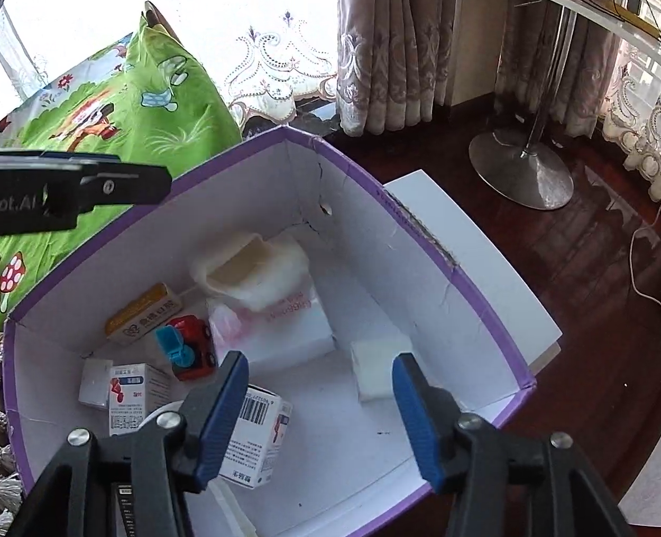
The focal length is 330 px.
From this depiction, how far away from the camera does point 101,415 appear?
0.761 feet

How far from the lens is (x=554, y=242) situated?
0.876 m

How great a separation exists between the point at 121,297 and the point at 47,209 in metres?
0.215

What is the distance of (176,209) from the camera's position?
227 millimetres

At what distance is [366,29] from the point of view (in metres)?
0.690

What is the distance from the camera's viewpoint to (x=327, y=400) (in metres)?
0.236

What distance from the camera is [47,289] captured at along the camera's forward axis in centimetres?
18.9

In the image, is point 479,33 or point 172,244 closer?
point 172,244

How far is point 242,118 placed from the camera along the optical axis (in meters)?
0.922

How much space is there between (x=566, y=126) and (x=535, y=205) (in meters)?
0.524

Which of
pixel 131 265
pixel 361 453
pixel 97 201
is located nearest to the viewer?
pixel 97 201

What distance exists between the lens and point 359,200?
215mm

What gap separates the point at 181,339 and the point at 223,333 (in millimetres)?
35

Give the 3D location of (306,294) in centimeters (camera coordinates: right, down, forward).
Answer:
(-1.8, 1.9, 24.7)

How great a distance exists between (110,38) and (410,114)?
938mm

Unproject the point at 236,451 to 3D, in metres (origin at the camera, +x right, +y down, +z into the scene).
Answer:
(-0.062, 0.122, 0.185)

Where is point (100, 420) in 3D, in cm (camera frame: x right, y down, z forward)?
(-21.9, 14.6, 22.8)

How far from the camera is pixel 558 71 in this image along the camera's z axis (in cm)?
64.4

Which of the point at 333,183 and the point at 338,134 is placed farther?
the point at 338,134

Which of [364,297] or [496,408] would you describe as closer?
[496,408]

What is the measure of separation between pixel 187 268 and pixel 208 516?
21.9cm

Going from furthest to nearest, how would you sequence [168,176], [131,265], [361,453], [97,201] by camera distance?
[131,265] > [361,453] > [168,176] > [97,201]

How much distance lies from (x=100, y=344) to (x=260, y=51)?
2.861 feet
